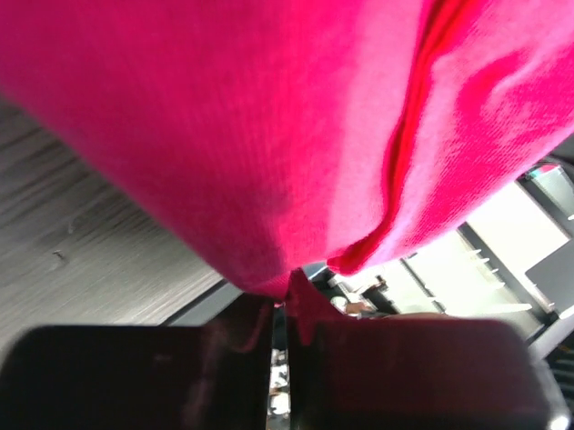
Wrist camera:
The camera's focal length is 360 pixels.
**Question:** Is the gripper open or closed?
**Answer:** Closed, or nearly so

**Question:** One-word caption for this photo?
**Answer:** Fabric

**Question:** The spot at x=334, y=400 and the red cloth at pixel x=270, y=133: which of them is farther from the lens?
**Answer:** red cloth at pixel x=270, y=133

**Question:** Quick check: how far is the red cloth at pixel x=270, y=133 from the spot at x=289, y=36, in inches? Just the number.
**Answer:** 0.7

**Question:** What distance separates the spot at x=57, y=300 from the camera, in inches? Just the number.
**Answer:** 3.1

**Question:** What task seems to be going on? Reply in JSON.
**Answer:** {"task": "handling a piece of cloth"}

